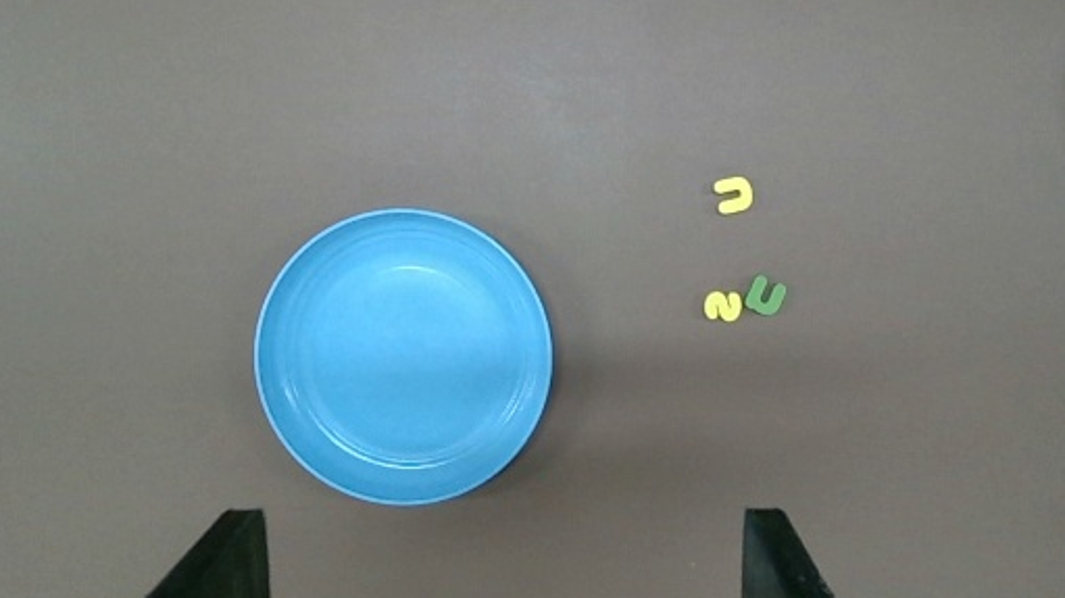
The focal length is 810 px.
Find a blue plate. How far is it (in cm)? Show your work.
Location: (407, 359)
Edge pixels: (255, 357), (553, 357)
Apparent span = 553 − 255 = 298 px
Physical span ≈ 20.0 cm
Distance from the camera = focal length × physical span ÷ apparent span = 810 × 20.0 ÷ 298 = 54.4 cm
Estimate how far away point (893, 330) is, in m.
0.56
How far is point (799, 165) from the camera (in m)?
0.56
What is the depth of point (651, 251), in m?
0.56
